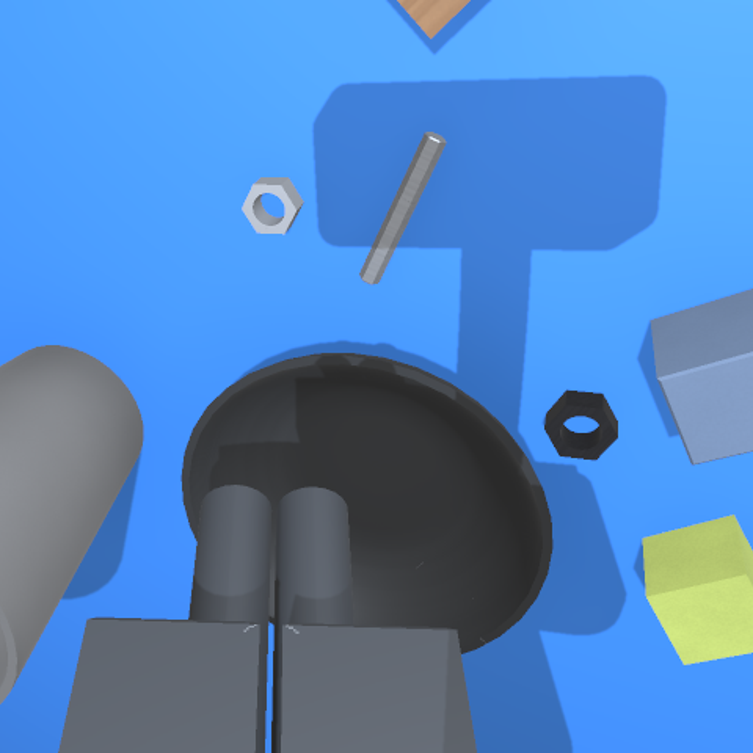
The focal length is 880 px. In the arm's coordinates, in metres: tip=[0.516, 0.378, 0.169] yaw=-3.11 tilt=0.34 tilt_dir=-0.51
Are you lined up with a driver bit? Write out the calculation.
Driver bit: pixel (402, 206)
Where the gripper would land: (439, 184)
Gap right in the picture ≈ -0.010 m
Gap up in the picture ≈ -0.006 m
Picture right, in the arm's axes = (cos(yaw), sin(yaw)) = (cos(-3.11), sin(-3.11)) = (-1.000, -0.032)
Picture up, in the arm's axes = (-sin(yaw), cos(yaw)) = (0.032, -1.000)
Move = gap right * picture right + gap up * picture up = -0.010 * (-1.000, -0.032) + (-0.006) * (0.032, -1.000) = (0.010, 0.006) m
Target = tip + move = (0.516, 0.378) + (0.010, 0.006) = (0.526, 0.384) m
Distance to move = sqrt(0.010^2 + 0.006^2) = 0.012 m
Lined up (within 0.02 m)? 0.012 < 0.02, so yes
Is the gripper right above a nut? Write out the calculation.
Nut: pixel (259, 214)
Where the gripper would land: (439, 184)
Gap right in the picture ≈ -0.055 m
Gap up in the picture ≈ -0.014 m
Picture right, in the arm's axes = (cos(yaw), sin(yaw)) = (cos(-3.11), sin(-3.11)) = (-1.000, -0.032)
Picture up, in the arm's axes = (-sin(yaw), cos(yaw)) = (0.032, -1.000)
Move = gap right * picture right + gap up * picture up = -0.055 * (-1.000, -0.032) + (-0.014) * (0.032, -1.000) = (0.055, 0.016) m
Target = tip + move = (0.516, 0.378) + (0.055, 0.016) = (0.571, 0.394) m
Distance to move = sqrt(0.055^2 + 0.016^2) = 0.057 m
Lined up (within 0.02 m)? 0.057 >= 0.02, so no
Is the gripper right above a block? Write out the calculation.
Block: pixel (749, 372)
Where the gripper would land: (439, 184)
Gap right in the picture ≈ 0.087 m
Gap up in the picture ≈ -0.028 m
Picture right, in the arm's axes = (cos(yaw), sin(yaw)) = (cos(-3.11), sin(-3.11)) = (-1.000, -0.032)
Picture up, in the arm's axes = (-sin(yaw), cos(yaw)) = (0.032, -1.000)
Move = gap right * picture right + gap up * picture up = 0.087 * (-1.000, -0.032) + (-0.028) * (0.032, -1.000) = (-0.088, 0.025) m
Target = tip + move = (0.516, 0.378) + (-0.088, 0.025) = (0.428, 0.403) m
Distance to move = sqrt((-0.088)^2 + 0.025^2) = 0.091 m
Lined up (within 0.02 m)? 0.091 >= 0.02, so no
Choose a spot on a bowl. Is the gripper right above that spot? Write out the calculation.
Bowl: pixel (397, 482)
Where the gripper would land: (439, 184)
Gap right in the picture ≈ -0.002 m
Gap up in the picture ≈ -0.110 m
Picture right, in the arm's axes = (cos(yaw), sin(yaw)) = (cos(-3.11), sin(-3.11)) = (-1.000, -0.032)
Picture up, in the arm's axes = (-sin(yaw), cos(yaw)) = (0.032, -1.000)
Move = gap right * picture right + gap up * picture up = -0.002 * (-1.000, -0.032) + (-0.110) * (0.032, -1.000) = (-0.002, 0.110) m
Target = tip + move = (0.516, 0.378) + (-0.002, 0.110) = (0.514, 0.488) m
Distance to move = sqrt((-0.002)^2 + 0.110^2) = 0.110 m
Lined up (within 0.02 m)? 0.110 >= 0.02, so no
